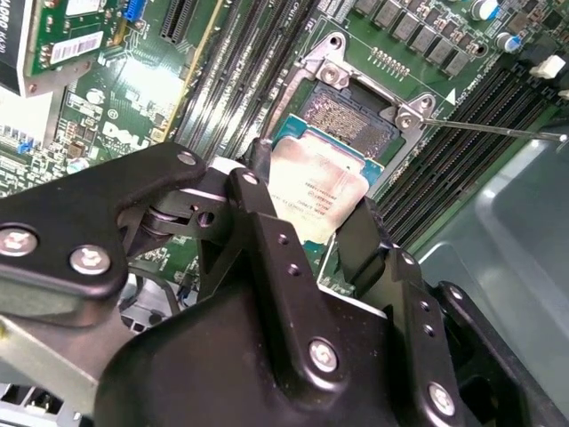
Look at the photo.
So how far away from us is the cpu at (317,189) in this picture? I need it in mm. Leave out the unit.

150

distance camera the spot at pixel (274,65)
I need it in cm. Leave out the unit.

17.0

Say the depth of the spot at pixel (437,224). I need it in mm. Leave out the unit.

220

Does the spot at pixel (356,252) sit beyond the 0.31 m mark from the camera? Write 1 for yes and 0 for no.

0

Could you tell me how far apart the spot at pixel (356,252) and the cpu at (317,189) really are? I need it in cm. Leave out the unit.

3.1

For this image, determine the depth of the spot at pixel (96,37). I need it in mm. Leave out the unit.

136

